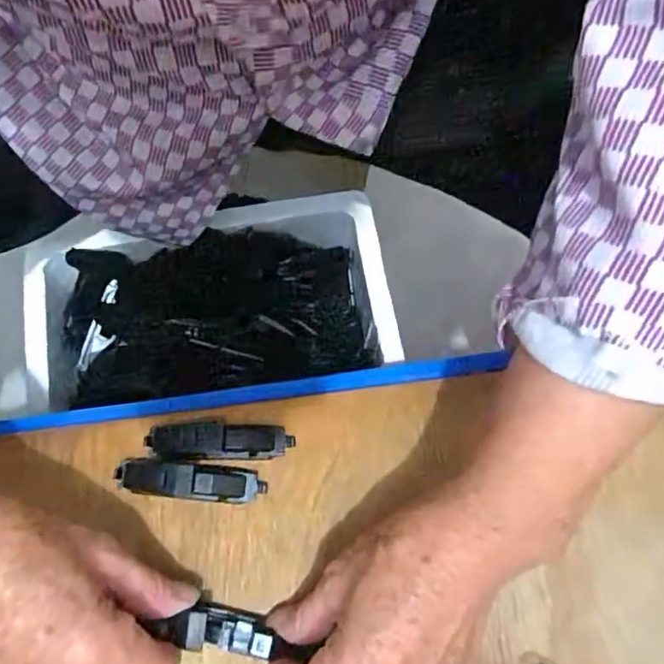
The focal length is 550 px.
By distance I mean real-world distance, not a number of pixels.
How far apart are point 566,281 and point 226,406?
0.650 feet

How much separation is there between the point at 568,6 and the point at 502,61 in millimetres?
50

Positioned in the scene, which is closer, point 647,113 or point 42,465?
point 647,113

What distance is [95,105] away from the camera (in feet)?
1.084

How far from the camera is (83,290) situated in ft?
1.552

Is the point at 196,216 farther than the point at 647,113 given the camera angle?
Yes

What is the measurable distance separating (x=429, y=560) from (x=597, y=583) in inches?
5.09

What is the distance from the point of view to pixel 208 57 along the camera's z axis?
29.0cm

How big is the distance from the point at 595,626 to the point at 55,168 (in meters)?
0.405

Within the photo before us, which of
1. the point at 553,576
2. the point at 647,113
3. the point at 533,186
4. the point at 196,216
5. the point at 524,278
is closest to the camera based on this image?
the point at 647,113

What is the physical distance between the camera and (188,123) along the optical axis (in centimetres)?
34.4

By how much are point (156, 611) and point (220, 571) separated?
0.158ft

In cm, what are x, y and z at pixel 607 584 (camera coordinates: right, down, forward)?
(14.5, 13.5, 29.3)

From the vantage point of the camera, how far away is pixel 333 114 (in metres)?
0.337

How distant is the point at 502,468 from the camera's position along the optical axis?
0.706ft

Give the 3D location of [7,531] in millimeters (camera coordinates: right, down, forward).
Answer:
(-132, 82, 210)

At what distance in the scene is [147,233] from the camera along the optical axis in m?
0.415

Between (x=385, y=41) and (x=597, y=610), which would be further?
(x=385, y=41)

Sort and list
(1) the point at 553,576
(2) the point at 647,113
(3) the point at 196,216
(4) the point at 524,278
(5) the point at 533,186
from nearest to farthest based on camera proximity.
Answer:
(2) the point at 647,113, (4) the point at 524,278, (1) the point at 553,576, (5) the point at 533,186, (3) the point at 196,216

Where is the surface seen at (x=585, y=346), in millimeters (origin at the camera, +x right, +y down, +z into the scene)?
(90, 6, 206)

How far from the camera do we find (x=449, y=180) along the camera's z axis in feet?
1.379

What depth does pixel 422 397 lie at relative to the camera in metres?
0.319

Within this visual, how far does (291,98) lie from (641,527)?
1.039 ft
